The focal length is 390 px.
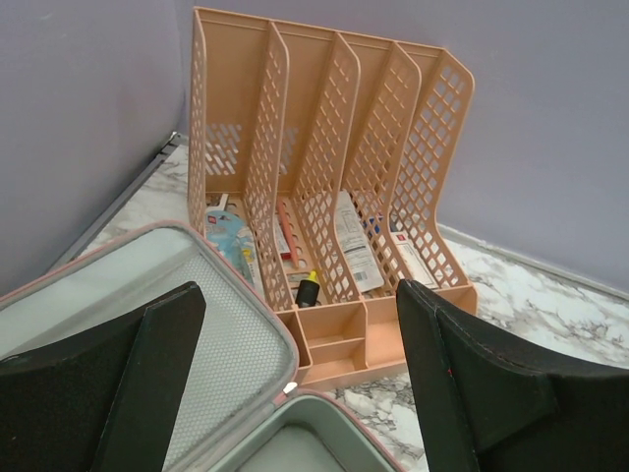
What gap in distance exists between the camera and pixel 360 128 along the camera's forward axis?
56.2 cm

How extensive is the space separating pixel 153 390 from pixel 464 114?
1.594 ft

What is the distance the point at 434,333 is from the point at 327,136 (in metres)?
0.42

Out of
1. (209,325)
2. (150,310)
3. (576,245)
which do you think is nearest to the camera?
(150,310)

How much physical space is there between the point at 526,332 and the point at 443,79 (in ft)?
1.29

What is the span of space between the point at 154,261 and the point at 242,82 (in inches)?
9.21

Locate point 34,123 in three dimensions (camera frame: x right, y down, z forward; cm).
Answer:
(-28.4, -11.8, 38.1)

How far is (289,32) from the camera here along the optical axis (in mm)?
432

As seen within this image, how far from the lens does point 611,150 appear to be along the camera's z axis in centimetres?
56.0

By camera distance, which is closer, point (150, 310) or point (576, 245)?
point (150, 310)

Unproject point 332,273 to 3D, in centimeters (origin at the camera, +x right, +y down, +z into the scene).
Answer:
(1.9, 4.2, 50.1)

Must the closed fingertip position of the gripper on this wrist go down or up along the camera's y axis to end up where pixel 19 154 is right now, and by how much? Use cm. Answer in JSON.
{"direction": "up", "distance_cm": 10.4}

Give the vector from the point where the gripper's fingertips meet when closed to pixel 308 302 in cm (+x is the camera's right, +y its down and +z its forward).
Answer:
(-0.6, 6.0, 34.6)

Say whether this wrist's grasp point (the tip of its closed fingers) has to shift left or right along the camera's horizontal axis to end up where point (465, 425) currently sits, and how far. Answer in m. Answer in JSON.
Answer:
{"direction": "right", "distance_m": 0.040}

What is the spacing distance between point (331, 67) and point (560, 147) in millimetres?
370

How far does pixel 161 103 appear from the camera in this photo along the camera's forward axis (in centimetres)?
60.9

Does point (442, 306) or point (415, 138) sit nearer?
point (442, 306)

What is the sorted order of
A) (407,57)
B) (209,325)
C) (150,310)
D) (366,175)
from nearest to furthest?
(150,310) < (209,325) < (407,57) < (366,175)

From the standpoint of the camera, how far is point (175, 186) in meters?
0.59

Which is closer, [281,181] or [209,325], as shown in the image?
[209,325]

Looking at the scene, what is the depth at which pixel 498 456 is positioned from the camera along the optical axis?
0.236 ft

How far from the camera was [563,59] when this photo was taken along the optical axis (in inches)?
19.51

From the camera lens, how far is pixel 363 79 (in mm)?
505

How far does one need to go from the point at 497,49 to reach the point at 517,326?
399 millimetres

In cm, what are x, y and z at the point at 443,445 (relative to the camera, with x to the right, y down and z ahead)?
(3.2, 5.3, 9.9)

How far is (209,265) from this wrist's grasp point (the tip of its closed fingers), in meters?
0.26

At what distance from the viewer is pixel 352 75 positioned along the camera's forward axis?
42.1cm
